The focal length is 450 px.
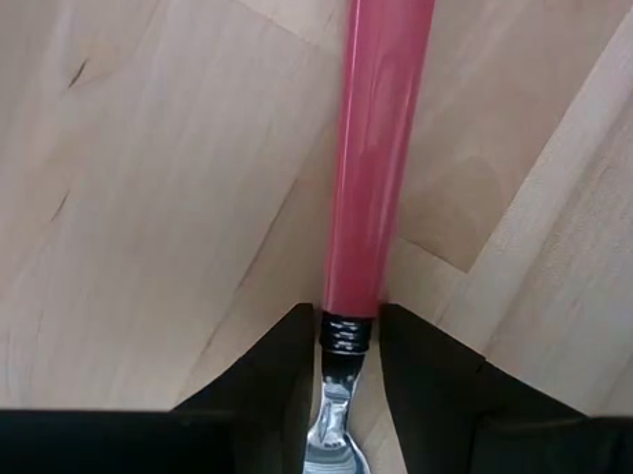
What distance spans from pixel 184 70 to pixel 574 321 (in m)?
0.103

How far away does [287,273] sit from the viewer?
0.101 m

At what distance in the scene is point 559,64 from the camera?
95 mm

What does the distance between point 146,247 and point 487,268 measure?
77 millimetres

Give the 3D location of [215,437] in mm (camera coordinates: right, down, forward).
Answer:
(-8, 16, 35)

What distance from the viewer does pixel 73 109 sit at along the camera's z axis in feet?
0.317

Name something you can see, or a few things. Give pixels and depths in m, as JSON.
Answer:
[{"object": "pink handle", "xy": [375, 142], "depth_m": 0.091}]

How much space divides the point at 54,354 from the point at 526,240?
0.113m

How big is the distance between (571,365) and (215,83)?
0.102 metres

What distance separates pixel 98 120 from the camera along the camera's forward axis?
0.318ft

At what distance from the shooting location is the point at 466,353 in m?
0.078

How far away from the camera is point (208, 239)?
100 millimetres

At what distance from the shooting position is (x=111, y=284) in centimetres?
10.2

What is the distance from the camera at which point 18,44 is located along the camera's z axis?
0.095m

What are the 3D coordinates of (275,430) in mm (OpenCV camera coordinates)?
(-5, 23, 52)
